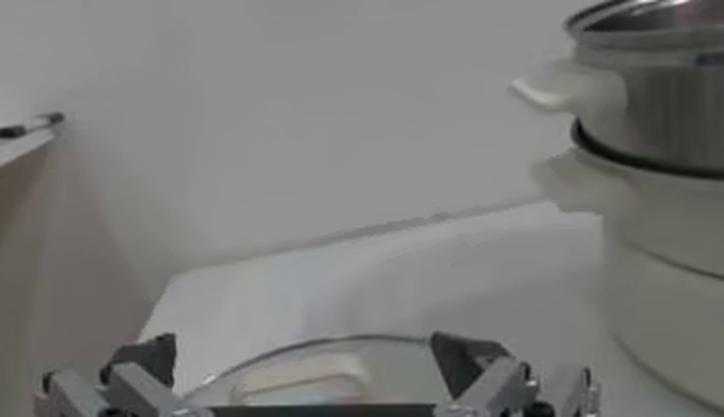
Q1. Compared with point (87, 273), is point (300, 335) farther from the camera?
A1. no

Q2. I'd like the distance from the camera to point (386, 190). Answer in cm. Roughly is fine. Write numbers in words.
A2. seventy-six centimetres

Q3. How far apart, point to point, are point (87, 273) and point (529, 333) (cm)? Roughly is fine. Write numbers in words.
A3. fifty-five centimetres

